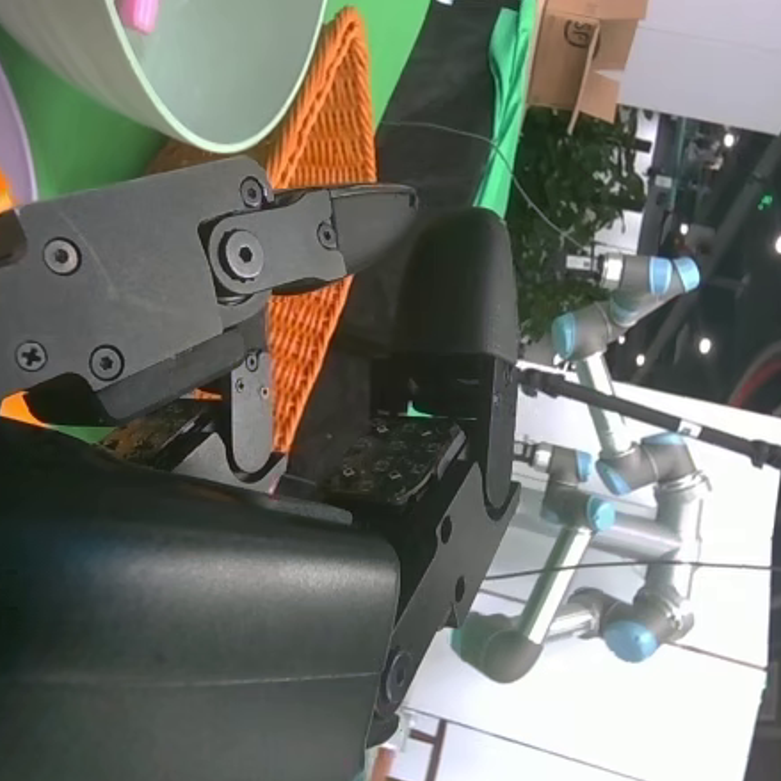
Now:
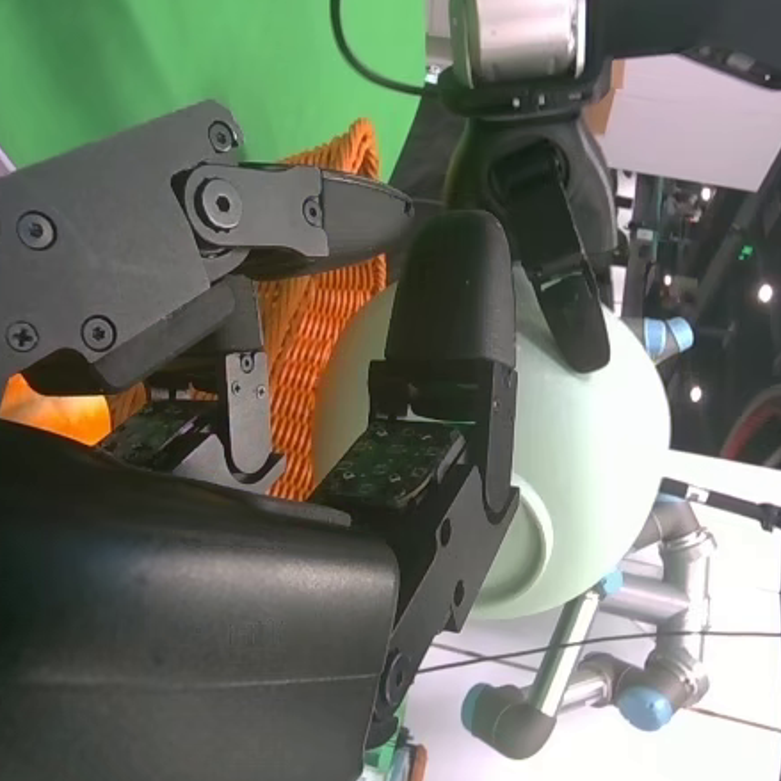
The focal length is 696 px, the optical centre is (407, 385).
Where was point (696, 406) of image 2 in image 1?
[705, 357]
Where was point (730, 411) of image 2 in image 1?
[738, 364]
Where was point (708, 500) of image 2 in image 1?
[701, 435]
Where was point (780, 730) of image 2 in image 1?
[761, 667]
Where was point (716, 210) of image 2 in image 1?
[738, 158]
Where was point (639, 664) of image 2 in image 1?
[627, 600]
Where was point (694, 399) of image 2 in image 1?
[703, 350]
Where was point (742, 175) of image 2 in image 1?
[765, 119]
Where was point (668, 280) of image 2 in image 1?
[684, 229]
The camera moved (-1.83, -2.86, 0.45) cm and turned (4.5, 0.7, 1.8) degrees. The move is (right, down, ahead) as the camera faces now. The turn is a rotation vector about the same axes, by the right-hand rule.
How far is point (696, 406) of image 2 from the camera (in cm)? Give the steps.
Match in image 1: (705, 357)
Lens distortion: small
Without the rotation = (705, 357) rotated by (-4.5, -0.7, -1.8) degrees = (695, 403)
Shift in y = 403 - 406 = -3 px, too small to triangulate
Estimated depth ~ 559.4 cm
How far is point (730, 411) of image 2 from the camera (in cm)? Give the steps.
Match in image 1: (738, 364)
Lens distortion: small
Without the rotation = (738, 364) rotated by (-4.5, -0.7, -1.8) degrees = (728, 408)
Shift in y = 408 - 411 = -3 px, too small to triangulate
Estimated depth ~ 554.4 cm
